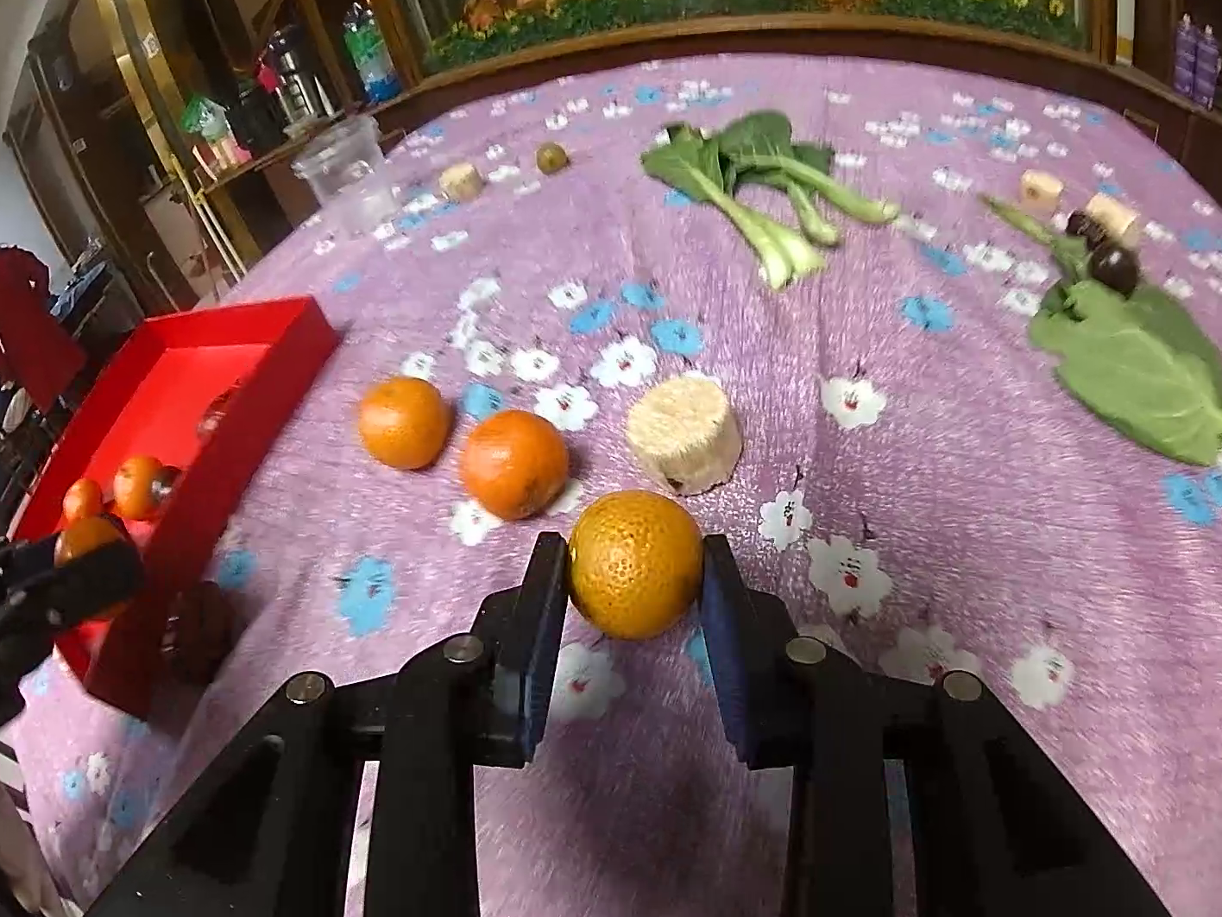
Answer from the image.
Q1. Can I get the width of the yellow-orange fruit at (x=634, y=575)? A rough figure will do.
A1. 3 cm

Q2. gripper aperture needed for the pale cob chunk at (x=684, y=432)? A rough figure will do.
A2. 3 cm

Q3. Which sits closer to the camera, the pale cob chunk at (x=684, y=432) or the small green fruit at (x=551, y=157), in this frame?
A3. the pale cob chunk

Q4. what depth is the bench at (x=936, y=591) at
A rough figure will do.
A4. 12 cm

